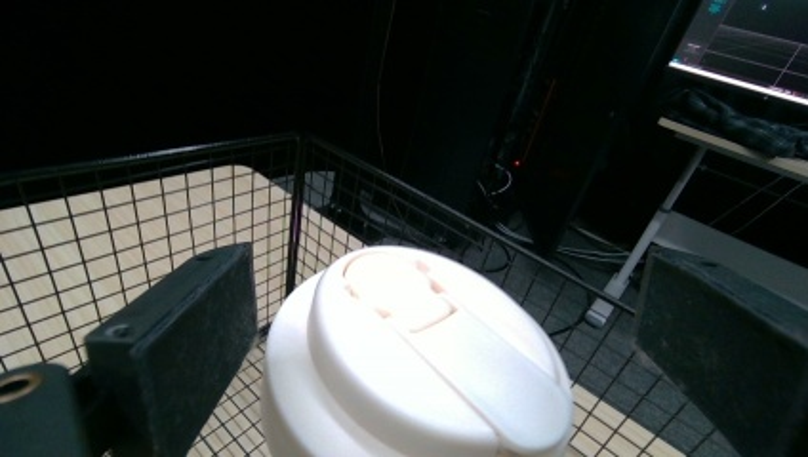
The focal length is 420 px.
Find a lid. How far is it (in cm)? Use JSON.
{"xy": [439, 366], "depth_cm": 9.8}
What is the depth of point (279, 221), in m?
0.47
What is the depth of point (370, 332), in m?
0.10
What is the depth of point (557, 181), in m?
1.56
